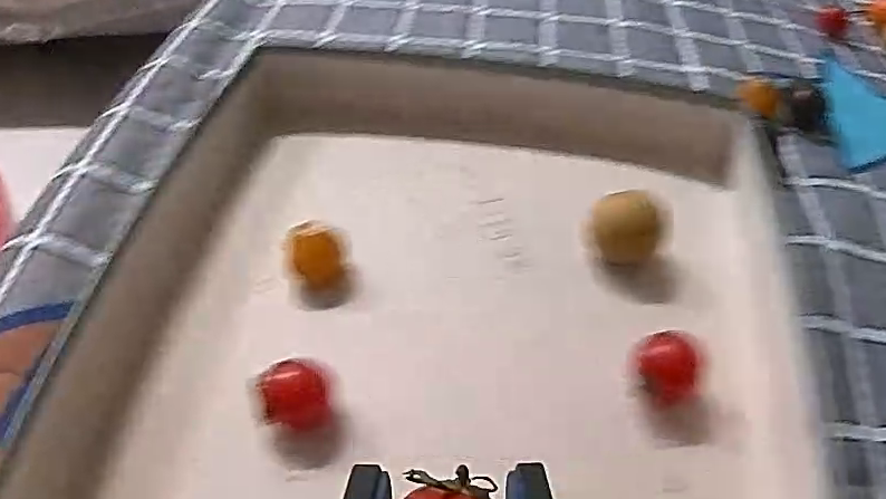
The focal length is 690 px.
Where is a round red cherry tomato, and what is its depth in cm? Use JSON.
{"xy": [667, 363], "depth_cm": 18.8}
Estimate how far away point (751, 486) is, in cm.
18.4
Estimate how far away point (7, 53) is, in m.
1.34
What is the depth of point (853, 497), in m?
0.18
